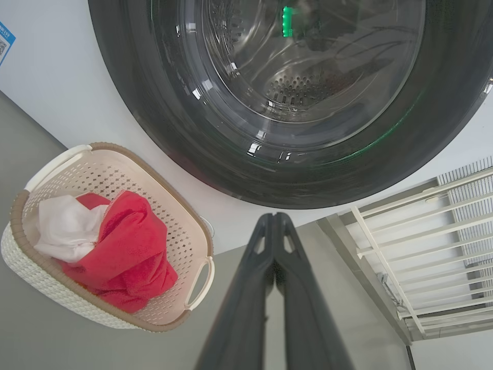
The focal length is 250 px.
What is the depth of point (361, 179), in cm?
40.0
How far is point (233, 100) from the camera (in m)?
0.403
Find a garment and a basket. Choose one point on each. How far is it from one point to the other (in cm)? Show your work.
Garment: pixel (69, 220), depth: about 37.0 cm
Basket: pixel (99, 167), depth: about 40.2 cm
Difference in the image plane: about 8.7 cm
Depth difference = 40.2 - 37.0 = 3.2 cm
Distance = sqrt(difference in the image plane^2 + depth difference^2) = sqrt(8.7^2 + 3.2^2) = 9.3 cm
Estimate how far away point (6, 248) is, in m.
0.322
